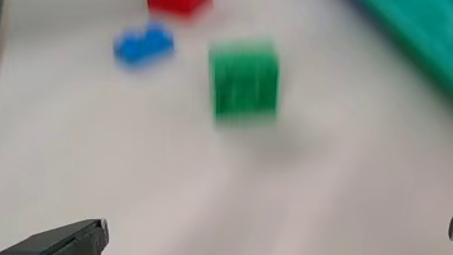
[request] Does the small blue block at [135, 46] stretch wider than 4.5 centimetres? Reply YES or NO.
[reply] NO
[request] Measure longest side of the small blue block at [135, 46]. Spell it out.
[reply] Three centimetres
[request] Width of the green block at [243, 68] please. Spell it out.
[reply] Three centimetres
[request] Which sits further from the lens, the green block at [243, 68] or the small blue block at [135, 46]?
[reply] The small blue block
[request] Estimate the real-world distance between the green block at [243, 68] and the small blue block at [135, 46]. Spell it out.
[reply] Eight centimetres
